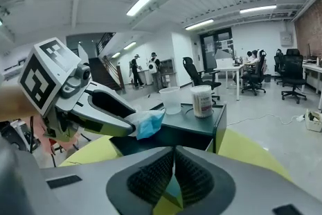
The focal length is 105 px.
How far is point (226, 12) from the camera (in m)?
3.182
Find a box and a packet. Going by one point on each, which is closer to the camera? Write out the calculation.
Box: pixel (178, 134), depth ≈ 25.7 cm
Packet: pixel (147, 123), depth ≈ 16.4 cm
Compare the depths: 16.4 < 25.7
Answer: packet
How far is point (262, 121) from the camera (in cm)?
142.0
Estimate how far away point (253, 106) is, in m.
1.963
